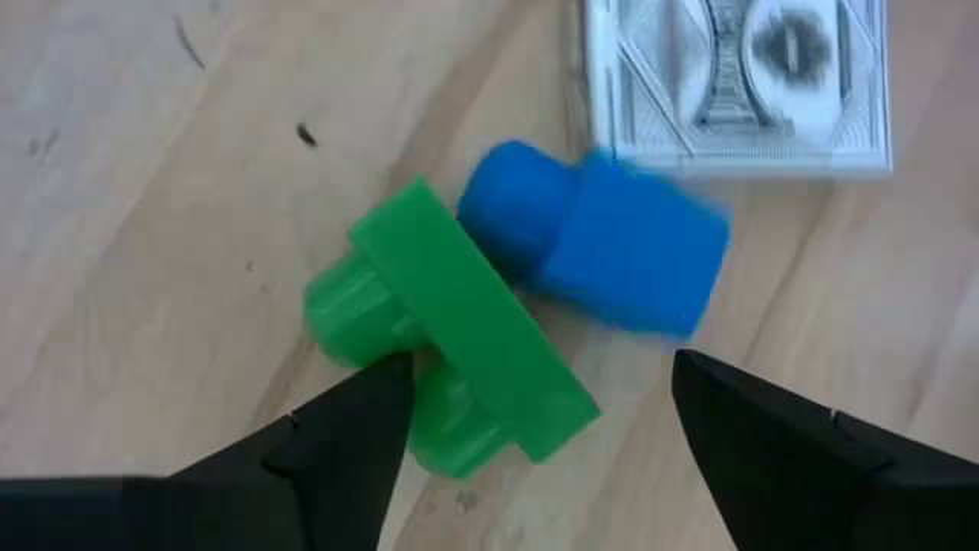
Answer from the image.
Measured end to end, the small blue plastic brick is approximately 2.3 inches.
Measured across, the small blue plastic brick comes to 1.2 inches.
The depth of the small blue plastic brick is 4.0 inches.
